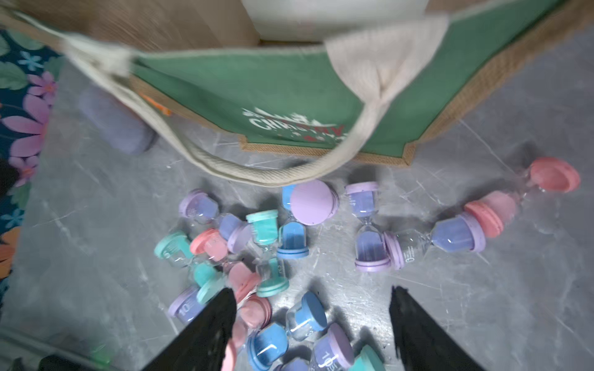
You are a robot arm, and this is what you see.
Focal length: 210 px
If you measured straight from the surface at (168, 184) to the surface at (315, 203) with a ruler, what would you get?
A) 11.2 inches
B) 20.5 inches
A

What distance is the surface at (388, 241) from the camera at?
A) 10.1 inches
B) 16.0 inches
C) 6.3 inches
A

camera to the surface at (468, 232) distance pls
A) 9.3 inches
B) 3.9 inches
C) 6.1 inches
A

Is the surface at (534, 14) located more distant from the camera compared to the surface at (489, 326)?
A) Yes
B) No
B

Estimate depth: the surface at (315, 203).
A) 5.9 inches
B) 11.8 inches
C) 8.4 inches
C

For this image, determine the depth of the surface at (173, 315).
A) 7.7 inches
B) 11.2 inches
B

